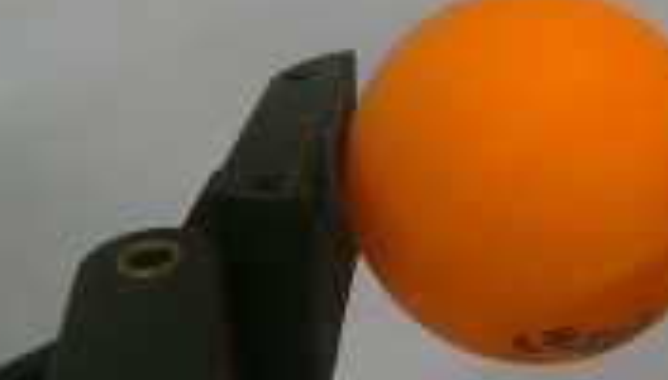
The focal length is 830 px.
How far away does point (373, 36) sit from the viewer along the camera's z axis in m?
0.245

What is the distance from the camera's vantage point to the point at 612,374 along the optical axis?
0.209 meters

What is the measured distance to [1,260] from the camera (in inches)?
8.84

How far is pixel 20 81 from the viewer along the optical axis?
0.795 ft

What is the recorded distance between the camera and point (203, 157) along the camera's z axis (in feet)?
0.762

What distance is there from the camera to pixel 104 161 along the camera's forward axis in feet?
0.764

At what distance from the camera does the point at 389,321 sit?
0.215 meters

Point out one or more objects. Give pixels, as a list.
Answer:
- orange ball (533,172)

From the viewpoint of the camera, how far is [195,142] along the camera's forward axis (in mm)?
234
